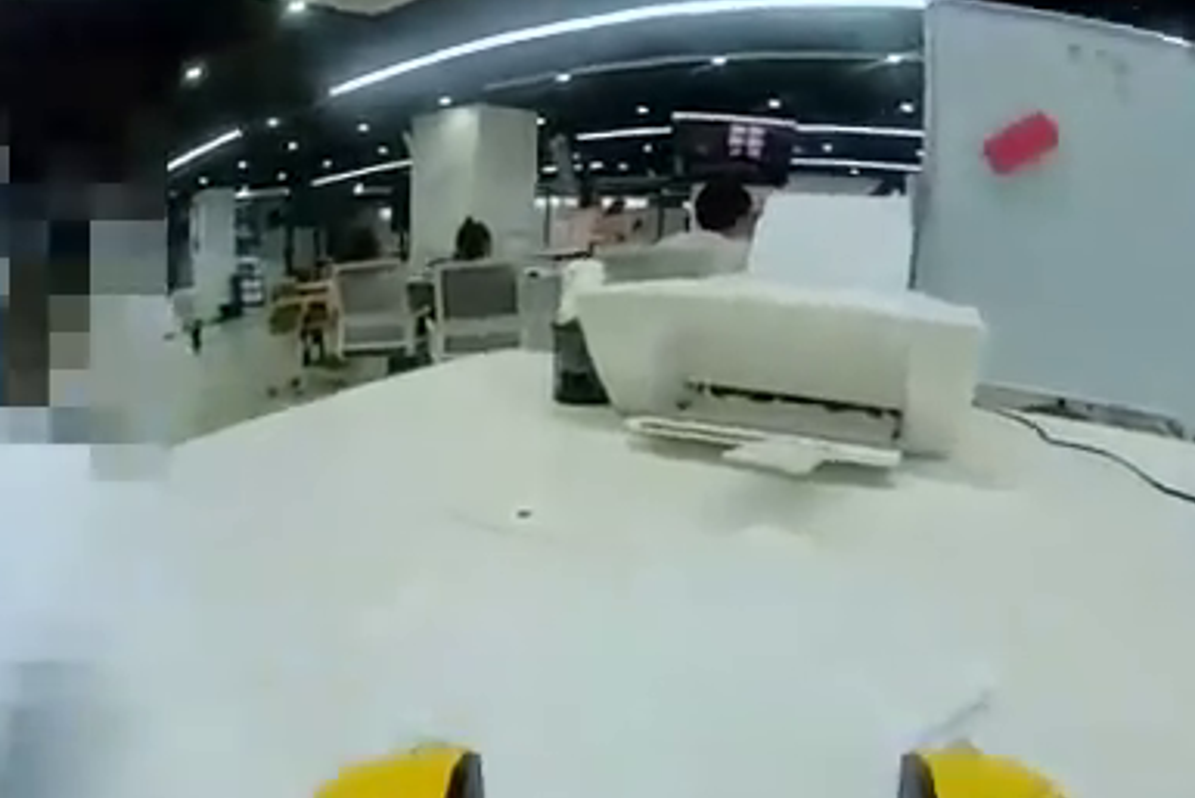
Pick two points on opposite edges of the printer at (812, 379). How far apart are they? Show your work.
True span ≈ 40.5 cm
Edge pixels: (592, 357), (972, 395)
Span in the image = √((972 − 592)² + (395 − 357)²) = 382 px
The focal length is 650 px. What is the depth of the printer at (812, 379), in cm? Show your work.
Depth = focal length × true span / span in the image = 650 × 40.5 / 382 = 68.9 cm
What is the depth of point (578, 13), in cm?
357.8
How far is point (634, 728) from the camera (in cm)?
26.5
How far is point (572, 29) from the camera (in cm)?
377.5
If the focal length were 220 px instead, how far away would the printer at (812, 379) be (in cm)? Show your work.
Depth = focal length × true span / span in the image = 220 × 40.5 / 382 = 23.3 cm
